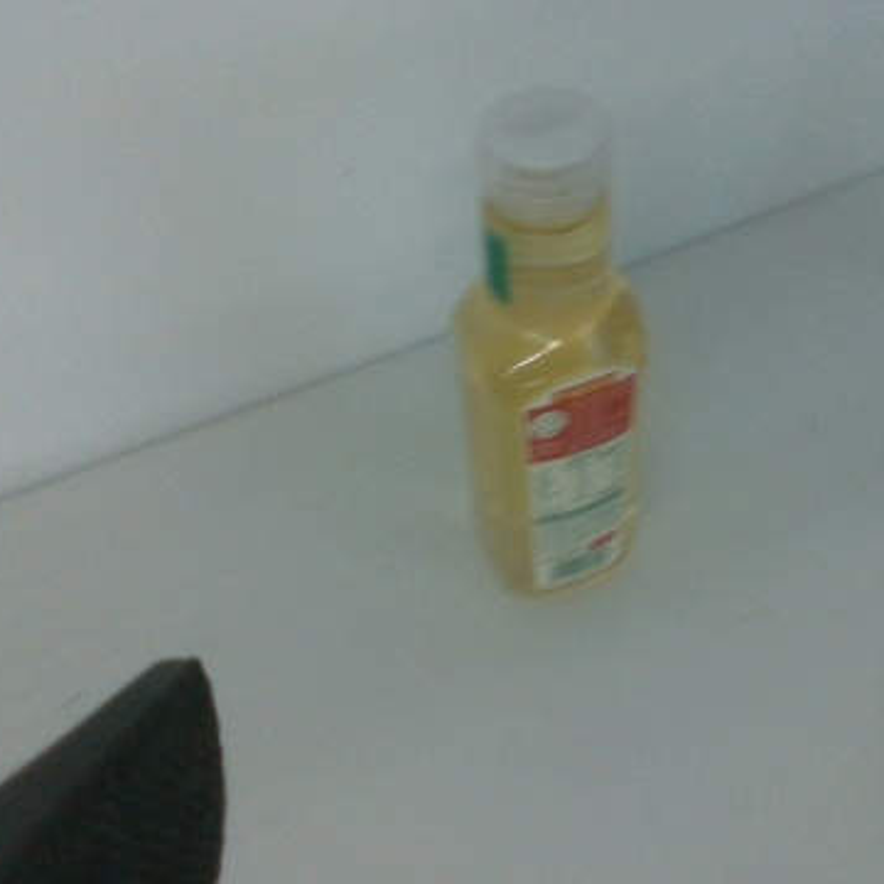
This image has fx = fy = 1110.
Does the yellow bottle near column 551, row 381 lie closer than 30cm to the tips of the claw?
Yes.
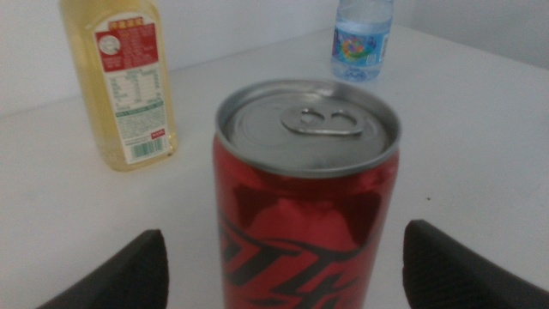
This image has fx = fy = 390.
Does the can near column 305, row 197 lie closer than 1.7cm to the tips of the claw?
No.
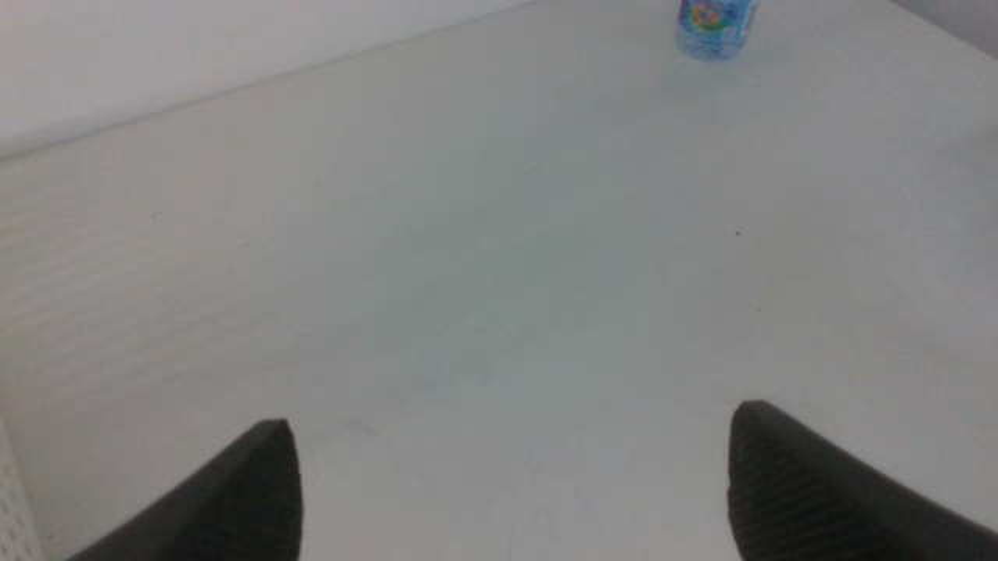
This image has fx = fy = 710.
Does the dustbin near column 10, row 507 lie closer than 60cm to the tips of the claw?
Yes.
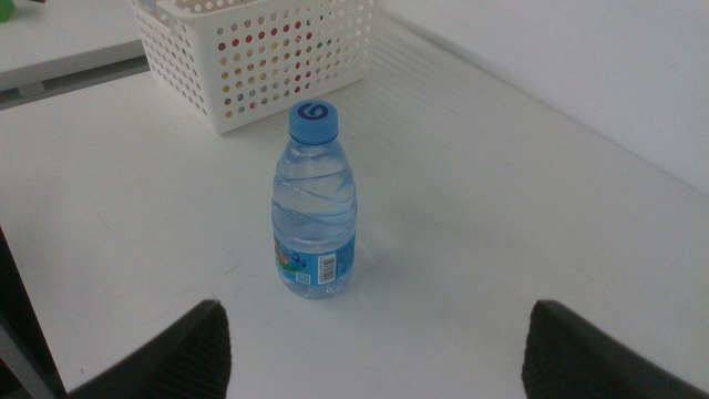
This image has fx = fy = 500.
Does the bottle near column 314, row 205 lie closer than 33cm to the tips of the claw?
Yes.
